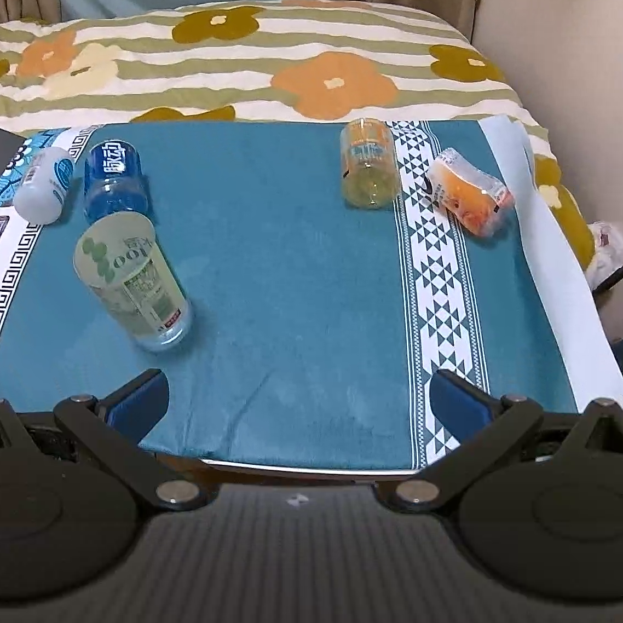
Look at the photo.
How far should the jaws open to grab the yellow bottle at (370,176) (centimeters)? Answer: Probably around 5.3 cm.
